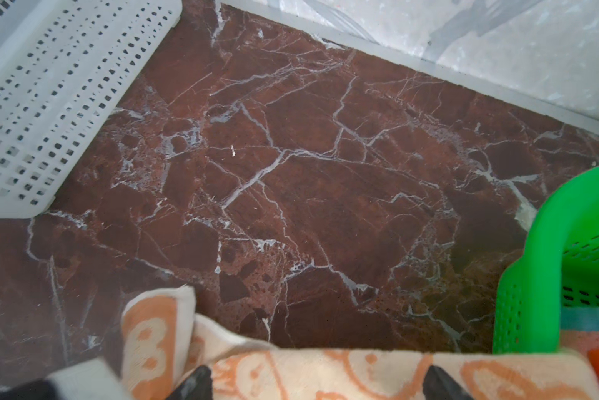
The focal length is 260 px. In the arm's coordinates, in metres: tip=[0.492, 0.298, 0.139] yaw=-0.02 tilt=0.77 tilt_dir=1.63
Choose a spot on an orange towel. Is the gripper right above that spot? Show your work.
Orange towel: at (355, 396)
Spot straight below the gripper: (321, 352)
Error right in the image ≈ 0.018 m
Error up in the image ≈ -0.020 m
Image right, in the arm's axes = (cos(yaw), sin(yaw)) = (cos(-0.02), sin(-0.02)) = (1.000, -0.020)
Image up, in the arm's axes = (-sin(yaw), cos(yaw)) = (0.020, 1.000)
Move = error right · image right + error up · image up = 0.018 · (1.000, -0.020) + (-0.020) · (0.020, 1.000) = (0.018, -0.020) m
New position = tip + move = (0.492, 0.298) + (0.018, -0.020) = (0.510, 0.278) m
Distance to move = √(0.018² + (-0.020)²) = 0.027 m
Lined up (within 0.02 m)? 0.027 ≥ 0.02, so no
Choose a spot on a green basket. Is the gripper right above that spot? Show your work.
Green basket: at (595, 197)
Spot straight below the gripper: (321, 352)
Error right in the image ≈ 0.145 m
Error up in the image ≈ 0.074 m
Image right, in the arm's axes = (cos(yaw), sin(yaw)) = (cos(-0.02), sin(-0.02)) = (1.000, -0.020)
Image up, in the arm's axes = (-sin(yaw), cos(yaw)) = (0.020, 1.000)
Move = error right · image right + error up · image up = 0.145 · (1.000, -0.020) + 0.074 · (0.020, 1.000) = (0.146, 0.071) m
New position = tip + move = (0.492, 0.298) + (0.146, 0.071) = (0.638, 0.369) m
Distance to move = √(0.146² + 0.071²) = 0.162 m
Lined up (within 0.02 m)? 0.162 ≥ 0.02, so no
